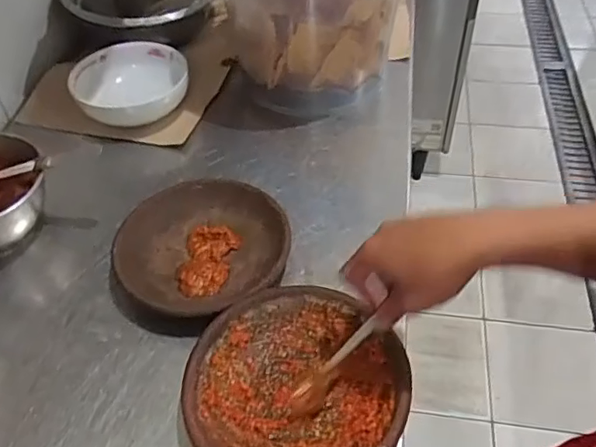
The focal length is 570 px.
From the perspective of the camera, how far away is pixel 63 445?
1.716 feet

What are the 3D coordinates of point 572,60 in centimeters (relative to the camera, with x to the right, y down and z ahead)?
(125.7, -74.5, 259.7)

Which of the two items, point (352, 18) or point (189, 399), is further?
point (352, 18)

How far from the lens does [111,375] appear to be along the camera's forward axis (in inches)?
22.40

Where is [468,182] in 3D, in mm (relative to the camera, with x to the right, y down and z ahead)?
(570, -136, 1899)

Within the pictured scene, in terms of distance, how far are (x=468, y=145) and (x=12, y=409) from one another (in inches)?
75.13

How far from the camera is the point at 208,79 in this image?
938mm

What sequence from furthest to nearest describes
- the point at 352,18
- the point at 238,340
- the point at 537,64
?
the point at 537,64 > the point at 352,18 > the point at 238,340

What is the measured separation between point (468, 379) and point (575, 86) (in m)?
1.577

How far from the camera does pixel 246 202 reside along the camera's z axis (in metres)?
0.684

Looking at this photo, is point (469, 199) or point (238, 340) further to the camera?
point (469, 199)

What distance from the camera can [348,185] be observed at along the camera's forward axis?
757 millimetres

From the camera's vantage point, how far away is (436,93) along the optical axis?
175.3 cm

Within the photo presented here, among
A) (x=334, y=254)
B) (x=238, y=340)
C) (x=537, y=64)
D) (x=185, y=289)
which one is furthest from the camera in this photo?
(x=537, y=64)

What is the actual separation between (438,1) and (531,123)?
914 millimetres

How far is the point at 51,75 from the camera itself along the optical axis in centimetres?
91.8

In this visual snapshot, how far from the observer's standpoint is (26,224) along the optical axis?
0.700 m

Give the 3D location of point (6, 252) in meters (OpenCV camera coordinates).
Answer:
(-0.359, 0.036, 0.697)

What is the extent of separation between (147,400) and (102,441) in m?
0.053

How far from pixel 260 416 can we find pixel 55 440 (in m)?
0.193

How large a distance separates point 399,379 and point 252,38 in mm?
576

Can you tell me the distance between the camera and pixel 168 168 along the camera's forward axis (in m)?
0.796

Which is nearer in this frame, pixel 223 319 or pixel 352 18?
pixel 223 319
